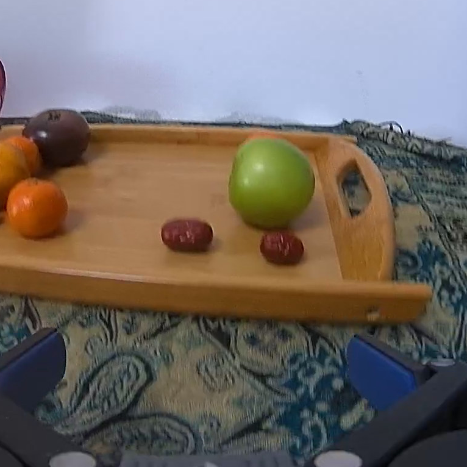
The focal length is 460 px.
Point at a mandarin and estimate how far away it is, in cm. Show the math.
Position in the image: (36, 208)
Edge pixels: (36, 178), (36, 239)
Apparent size = 239 − 178 = 61 px
Actual size ≈ 4.1 cm
Distance from the camera = focal length × actual size / apparent size = 460 × 4.1 / 61 = 30.9 cm
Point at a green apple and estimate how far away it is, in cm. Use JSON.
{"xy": [271, 183], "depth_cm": 27.9}
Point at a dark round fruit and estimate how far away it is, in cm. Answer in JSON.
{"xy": [58, 136], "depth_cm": 38.8}
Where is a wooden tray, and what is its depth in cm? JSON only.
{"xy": [116, 272], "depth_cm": 23.3}
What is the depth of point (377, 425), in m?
0.065
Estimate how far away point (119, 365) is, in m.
0.213
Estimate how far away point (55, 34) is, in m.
0.625
